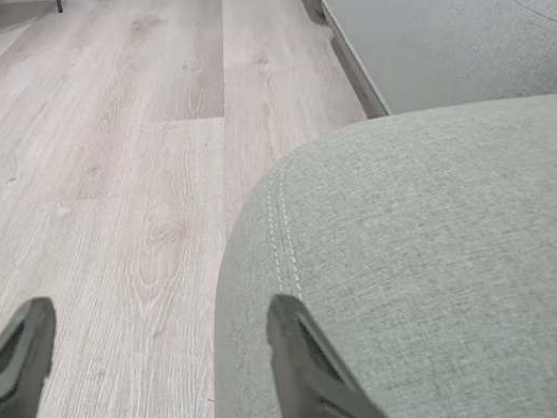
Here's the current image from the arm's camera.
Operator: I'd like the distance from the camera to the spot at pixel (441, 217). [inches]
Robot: 10.4 inches
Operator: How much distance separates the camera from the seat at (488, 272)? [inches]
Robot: 9.1 inches
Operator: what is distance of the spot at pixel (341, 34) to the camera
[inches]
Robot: 50.4 inches
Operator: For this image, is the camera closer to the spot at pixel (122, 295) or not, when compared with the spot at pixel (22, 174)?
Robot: yes
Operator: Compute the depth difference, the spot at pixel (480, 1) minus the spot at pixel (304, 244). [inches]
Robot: 15.2 inches
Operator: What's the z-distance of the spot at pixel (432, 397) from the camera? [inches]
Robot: 7.4 inches
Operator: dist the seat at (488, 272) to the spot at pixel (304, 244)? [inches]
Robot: 3.1 inches
